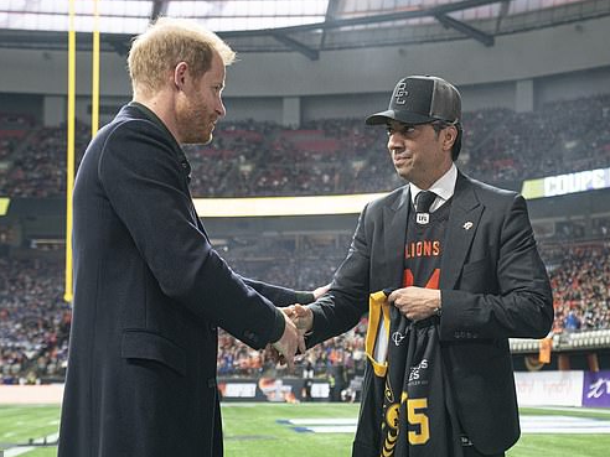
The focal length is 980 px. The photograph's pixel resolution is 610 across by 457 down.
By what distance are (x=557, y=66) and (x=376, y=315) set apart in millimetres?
41651

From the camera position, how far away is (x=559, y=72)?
43.2 meters

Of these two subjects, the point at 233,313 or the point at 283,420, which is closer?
the point at 233,313

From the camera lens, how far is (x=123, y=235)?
317 cm

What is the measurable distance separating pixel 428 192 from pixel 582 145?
1503 inches

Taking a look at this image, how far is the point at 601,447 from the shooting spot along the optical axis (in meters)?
13.1

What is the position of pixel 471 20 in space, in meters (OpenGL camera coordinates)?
(7.43, 9.29, -43.84)

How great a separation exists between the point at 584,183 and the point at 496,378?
33700 mm

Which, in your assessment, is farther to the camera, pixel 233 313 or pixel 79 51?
pixel 79 51

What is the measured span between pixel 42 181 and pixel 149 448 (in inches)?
1713

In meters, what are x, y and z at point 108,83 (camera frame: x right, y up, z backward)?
(-9.61, 7.10, -47.47)

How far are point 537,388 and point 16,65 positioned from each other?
30.5m

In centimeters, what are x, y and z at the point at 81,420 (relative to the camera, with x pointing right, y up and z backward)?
(-74, -64, -321)

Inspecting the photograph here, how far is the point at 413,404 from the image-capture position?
11.1ft

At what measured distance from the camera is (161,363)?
3102 mm

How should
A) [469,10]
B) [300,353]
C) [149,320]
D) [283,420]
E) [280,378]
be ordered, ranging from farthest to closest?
[469,10] → [280,378] → [283,420] → [300,353] → [149,320]

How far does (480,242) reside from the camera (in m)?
3.53

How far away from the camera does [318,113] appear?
165 feet

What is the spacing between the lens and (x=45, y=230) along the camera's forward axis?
47.5 meters

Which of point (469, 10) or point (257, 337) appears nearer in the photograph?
point (257, 337)

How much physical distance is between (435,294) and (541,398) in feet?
85.4

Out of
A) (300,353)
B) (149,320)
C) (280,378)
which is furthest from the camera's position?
(280,378)

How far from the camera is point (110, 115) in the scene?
155 ft
